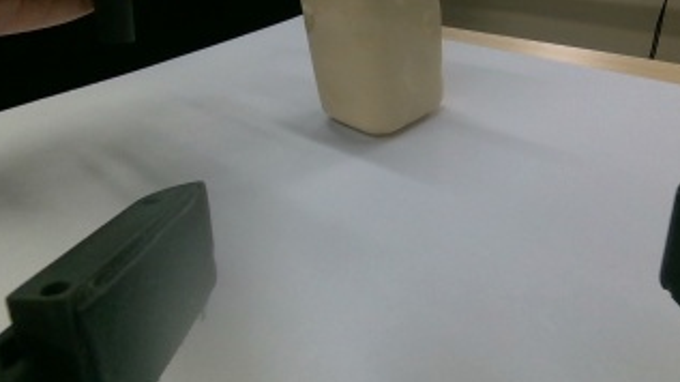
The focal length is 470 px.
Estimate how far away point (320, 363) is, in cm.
19.7
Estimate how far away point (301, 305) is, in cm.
22.6
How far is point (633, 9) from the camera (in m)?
1.327
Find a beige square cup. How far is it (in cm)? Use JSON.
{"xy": [370, 3], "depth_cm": 30.0}
